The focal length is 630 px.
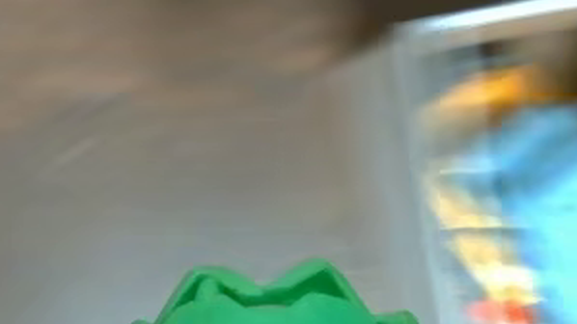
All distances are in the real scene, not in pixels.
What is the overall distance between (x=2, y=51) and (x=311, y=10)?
0.128m

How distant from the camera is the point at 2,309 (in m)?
0.252

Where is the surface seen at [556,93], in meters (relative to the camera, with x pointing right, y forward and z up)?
(0.101, 0.243, 0.026)

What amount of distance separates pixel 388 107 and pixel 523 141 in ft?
0.255

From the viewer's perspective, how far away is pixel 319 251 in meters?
0.272

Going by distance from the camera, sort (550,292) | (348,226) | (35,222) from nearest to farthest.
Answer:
(550,292) < (35,222) < (348,226)

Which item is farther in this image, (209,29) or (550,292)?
(209,29)

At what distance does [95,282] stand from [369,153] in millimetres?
129

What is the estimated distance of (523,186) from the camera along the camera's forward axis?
0.201 meters

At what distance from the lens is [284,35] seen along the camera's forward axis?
26.7cm

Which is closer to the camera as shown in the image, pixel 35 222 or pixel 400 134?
pixel 35 222

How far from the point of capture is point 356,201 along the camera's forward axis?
27.4cm

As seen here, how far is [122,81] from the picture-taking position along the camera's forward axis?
0.257 metres

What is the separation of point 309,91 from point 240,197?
0.177ft

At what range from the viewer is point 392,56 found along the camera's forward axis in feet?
0.900

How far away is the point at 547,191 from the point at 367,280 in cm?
9.8

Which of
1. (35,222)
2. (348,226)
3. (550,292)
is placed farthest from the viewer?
(348,226)

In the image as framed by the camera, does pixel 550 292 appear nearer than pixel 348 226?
Yes

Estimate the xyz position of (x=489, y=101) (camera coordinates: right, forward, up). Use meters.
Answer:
(0.069, 0.223, 0.021)

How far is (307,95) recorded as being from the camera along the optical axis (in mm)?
270

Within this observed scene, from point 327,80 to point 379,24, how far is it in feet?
0.108

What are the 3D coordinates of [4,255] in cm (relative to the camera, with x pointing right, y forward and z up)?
(-11.7, 25.2, -3.9)

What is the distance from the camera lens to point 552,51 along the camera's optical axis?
0.244m
